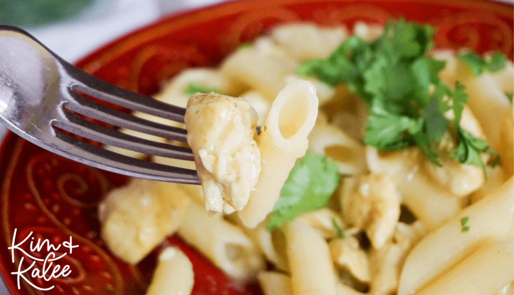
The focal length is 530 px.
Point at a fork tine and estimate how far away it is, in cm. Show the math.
Pixel: (122, 162)
Endpoints: (60, 145), (199, 182)
Size in pixels = √((199 − 60)² + (182 − 145)²) = 144 px
Real size ≈ 4.1 cm
Depth = focal length × real size ÷ size in pixels = 530 × 4.1 ÷ 144 = 15.1 cm
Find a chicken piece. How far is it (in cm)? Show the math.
Pixel: (223, 149)
Endpoints: (213, 92), (233, 210)
Size in pixels = √((233 − 213)² + (210 − 92)²) = 120 px
Real size ≈ 3.1 cm
Depth = focal length × real size ÷ size in pixels = 530 × 3.1 ÷ 120 = 13.7 cm
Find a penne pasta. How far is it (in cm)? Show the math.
Pixel: (281, 147)
Endpoints: (250, 227), (305, 81)
Size in pixels = √((305 − 250)² + (227 − 81)²) = 156 px
Real size ≈ 4.2 cm
Depth = focal length × real size ÷ size in pixels = 530 × 4.2 ÷ 156 = 14.3 cm
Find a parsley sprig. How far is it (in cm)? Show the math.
Pixel: (402, 91)
Endpoints: (342, 43), (494, 153)
Size in pixels = √((494 − 342)² + (153 − 43)²) = 188 px
Real size ≈ 7.1 cm
Depth = focal length × real size ÷ size in pixels = 530 × 7.1 ÷ 188 = 20.0 cm
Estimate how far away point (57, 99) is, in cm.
15.0
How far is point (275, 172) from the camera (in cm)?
14.8
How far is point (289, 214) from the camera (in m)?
0.185
